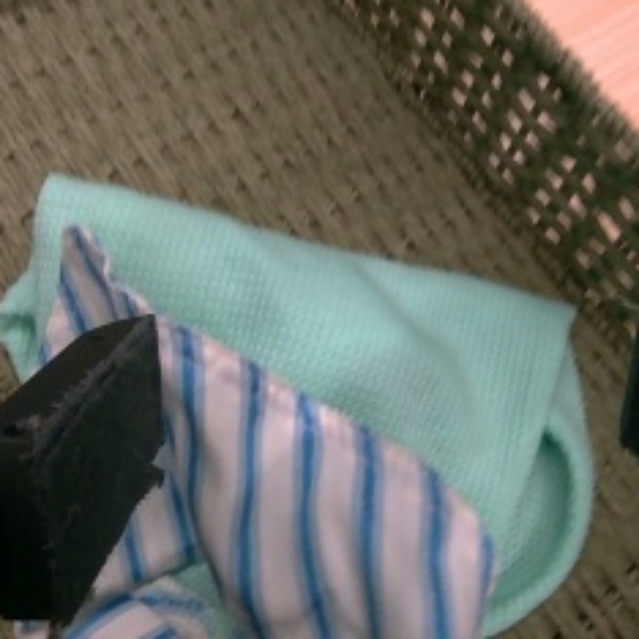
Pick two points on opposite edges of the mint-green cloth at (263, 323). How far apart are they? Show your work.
True size ≈ 17.6 cm
Edges: (38, 198), (591, 507)
Apparent size = sqrt((591 - 38)^2 + (507 - 198)^2) = 633 px
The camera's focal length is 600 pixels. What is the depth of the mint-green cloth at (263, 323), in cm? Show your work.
Depth = focal length * true size / apparent size = 600 * 17.6 / 633 = 16.7 cm
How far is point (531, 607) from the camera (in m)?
0.165
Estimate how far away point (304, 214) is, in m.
0.208
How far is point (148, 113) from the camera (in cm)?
21.5
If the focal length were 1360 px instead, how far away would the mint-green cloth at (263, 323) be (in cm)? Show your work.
Depth = focal length * true size / apparent size = 1360 * 17.6 / 633 = 37.8 cm
